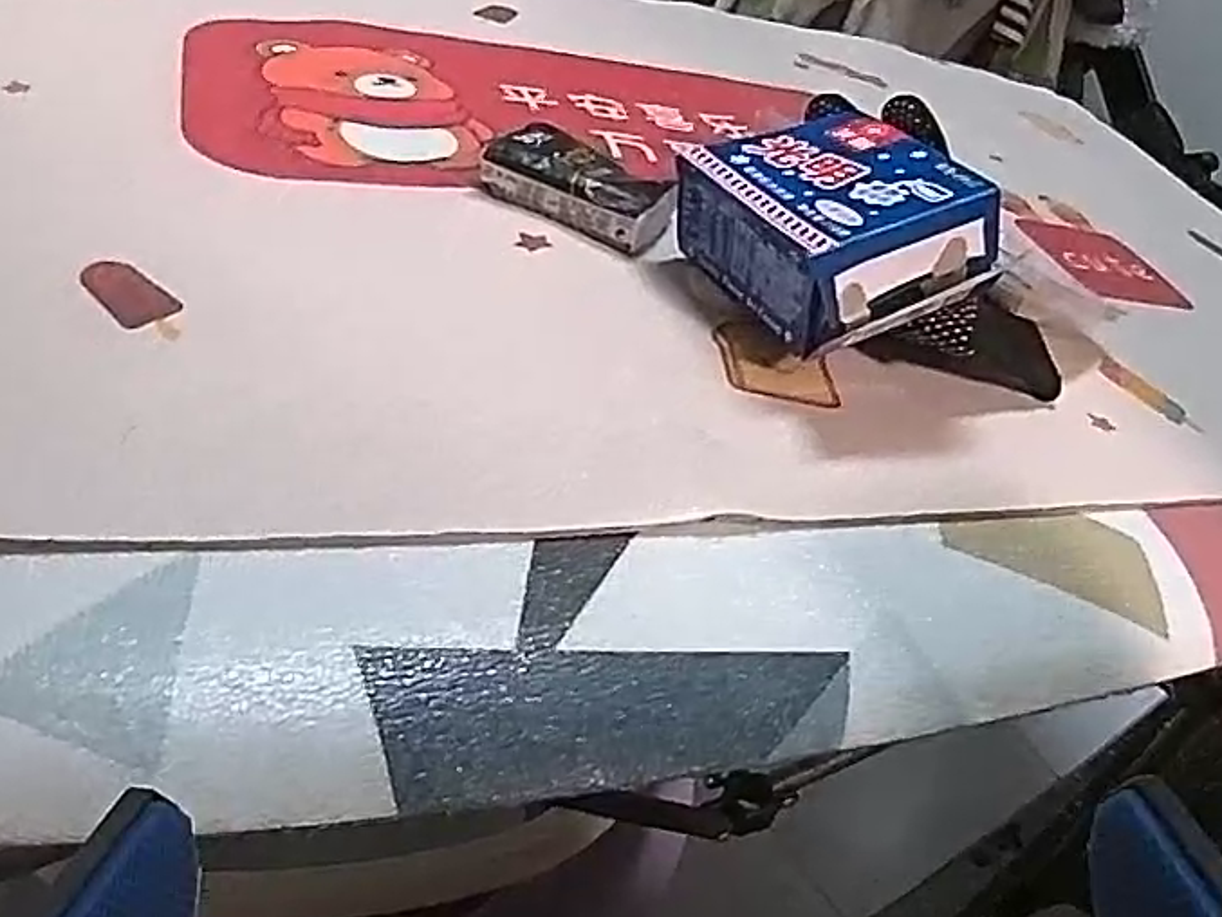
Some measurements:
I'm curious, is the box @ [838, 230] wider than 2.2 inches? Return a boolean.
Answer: True
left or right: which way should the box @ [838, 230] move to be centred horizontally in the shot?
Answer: Left
